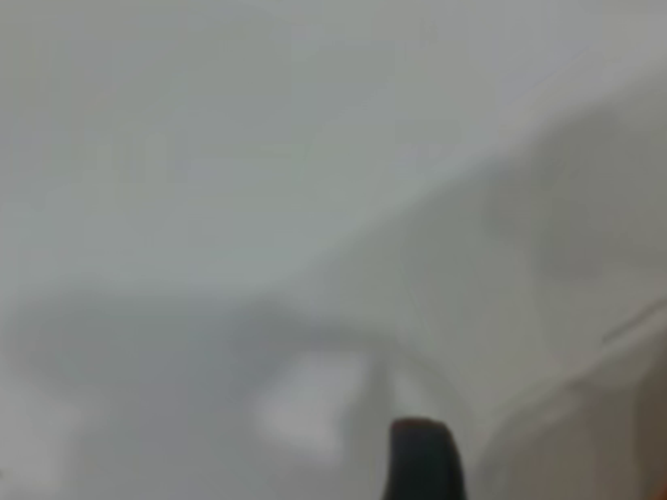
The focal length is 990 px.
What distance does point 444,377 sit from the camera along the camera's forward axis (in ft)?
1.200

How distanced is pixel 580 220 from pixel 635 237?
0.071ft

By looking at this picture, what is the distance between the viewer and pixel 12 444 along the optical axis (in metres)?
0.346

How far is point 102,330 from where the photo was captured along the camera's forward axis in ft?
1.164

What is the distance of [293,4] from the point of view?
38.2 cm

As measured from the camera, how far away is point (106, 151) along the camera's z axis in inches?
14.37

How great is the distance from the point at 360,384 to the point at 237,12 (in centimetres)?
14.9

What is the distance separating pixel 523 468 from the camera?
36.4cm

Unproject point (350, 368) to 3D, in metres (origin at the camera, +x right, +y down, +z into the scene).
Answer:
(0.006, 0.043, 0.363)

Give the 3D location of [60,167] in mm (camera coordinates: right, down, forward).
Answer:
(-100, -30, 362)

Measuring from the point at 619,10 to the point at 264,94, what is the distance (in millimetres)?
144

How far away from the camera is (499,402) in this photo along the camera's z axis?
1.203ft

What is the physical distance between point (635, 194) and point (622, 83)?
0.045 metres

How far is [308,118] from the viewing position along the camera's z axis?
14.77 inches

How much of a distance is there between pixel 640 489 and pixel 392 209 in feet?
0.444

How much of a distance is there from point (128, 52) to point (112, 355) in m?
0.114

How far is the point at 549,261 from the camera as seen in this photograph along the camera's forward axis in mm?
377

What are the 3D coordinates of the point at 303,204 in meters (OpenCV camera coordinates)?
(-0.011, -0.017, 0.370)
